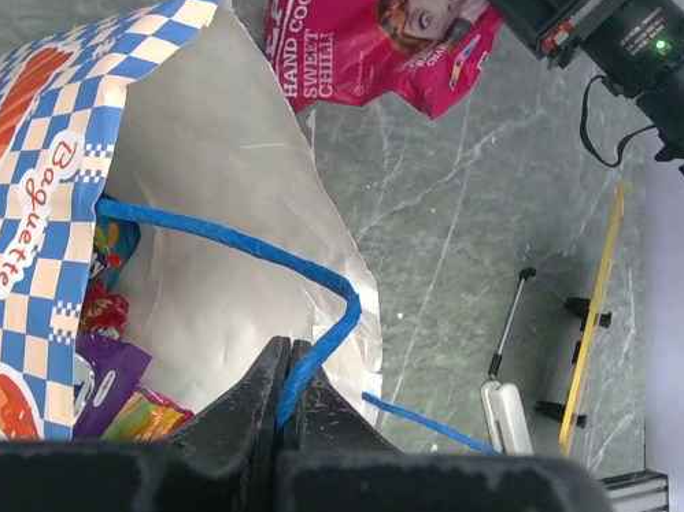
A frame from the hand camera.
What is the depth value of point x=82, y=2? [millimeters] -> about 446 millimeters
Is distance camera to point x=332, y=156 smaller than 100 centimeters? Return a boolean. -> true
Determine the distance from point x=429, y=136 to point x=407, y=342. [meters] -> about 0.242 meters
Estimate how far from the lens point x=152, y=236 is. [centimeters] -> about 43.6 centimeters
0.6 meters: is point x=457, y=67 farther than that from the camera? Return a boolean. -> false
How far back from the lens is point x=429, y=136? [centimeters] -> about 63.9 centimeters
